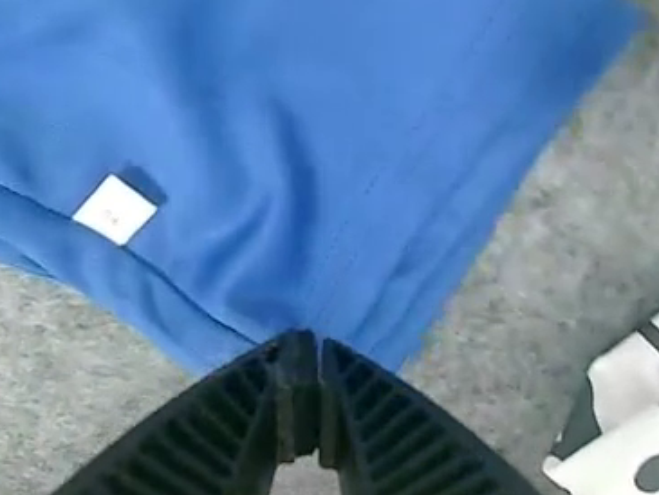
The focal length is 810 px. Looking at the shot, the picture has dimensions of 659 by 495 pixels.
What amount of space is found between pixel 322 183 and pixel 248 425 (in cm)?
11.3

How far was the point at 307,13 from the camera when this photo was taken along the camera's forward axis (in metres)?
0.201

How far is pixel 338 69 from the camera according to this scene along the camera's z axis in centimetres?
20.6

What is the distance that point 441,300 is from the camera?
22.8 centimetres

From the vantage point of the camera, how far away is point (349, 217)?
21.9 centimetres

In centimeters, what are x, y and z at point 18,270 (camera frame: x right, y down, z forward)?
(-8.7, 0.6, 23.4)

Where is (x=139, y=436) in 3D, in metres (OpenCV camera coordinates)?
(-0.024, 0.024, 0.104)

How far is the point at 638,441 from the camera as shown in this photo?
205mm

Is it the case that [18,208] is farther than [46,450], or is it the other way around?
[46,450]

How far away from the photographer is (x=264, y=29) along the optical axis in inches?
7.97

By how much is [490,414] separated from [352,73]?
113 mm

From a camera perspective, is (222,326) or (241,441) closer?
(241,441)

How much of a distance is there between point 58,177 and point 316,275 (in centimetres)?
7.1

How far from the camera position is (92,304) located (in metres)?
0.238

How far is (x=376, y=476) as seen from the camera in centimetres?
10.1

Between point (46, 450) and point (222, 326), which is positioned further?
point (46, 450)

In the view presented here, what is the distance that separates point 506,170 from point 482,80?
25mm

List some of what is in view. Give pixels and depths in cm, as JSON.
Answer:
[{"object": "blue shirt", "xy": [224, 62], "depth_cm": 20.4}]
